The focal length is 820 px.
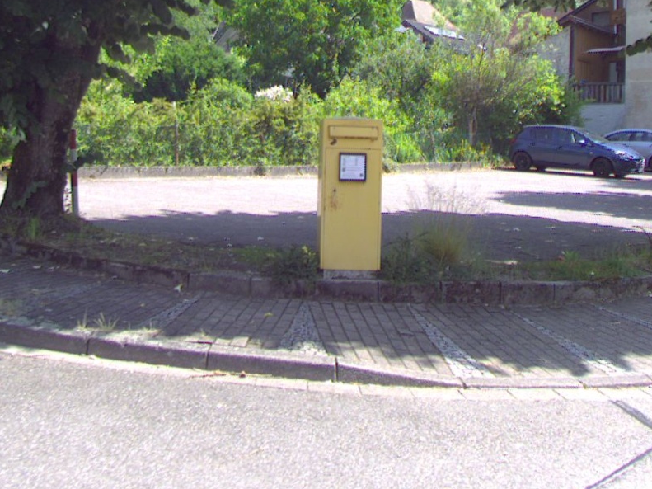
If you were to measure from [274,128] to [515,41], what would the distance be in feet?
32.3

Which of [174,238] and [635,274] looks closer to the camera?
[635,274]

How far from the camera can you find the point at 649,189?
20.2 metres

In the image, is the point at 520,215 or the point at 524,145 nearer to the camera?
the point at 520,215

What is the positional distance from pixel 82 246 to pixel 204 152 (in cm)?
1087

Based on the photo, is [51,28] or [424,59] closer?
[51,28]

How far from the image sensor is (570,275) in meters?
7.38

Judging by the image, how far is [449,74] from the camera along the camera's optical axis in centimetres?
2884

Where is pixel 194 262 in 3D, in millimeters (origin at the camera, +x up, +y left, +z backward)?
(-149, 1134, -6990)

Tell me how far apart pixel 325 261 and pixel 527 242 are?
13.4 ft

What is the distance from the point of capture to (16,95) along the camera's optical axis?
23.3 ft

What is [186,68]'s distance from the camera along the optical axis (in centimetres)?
4056

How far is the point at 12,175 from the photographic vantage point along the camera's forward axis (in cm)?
806

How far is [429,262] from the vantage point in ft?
22.7

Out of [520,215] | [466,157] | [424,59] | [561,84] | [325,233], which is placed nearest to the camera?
[325,233]

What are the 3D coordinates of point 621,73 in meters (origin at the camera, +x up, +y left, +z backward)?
(7.14, -12.70, -36.13)

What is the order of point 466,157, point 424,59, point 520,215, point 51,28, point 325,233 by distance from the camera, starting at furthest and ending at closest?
point 424,59 → point 466,157 → point 520,215 → point 51,28 → point 325,233

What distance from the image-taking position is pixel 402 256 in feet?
22.4

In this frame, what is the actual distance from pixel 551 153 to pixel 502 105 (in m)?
2.52

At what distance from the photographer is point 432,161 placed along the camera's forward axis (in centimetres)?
2406

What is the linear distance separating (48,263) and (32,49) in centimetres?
195

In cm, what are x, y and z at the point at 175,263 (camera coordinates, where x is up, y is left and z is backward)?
(-15, 128, -693)

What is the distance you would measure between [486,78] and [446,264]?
21334 mm
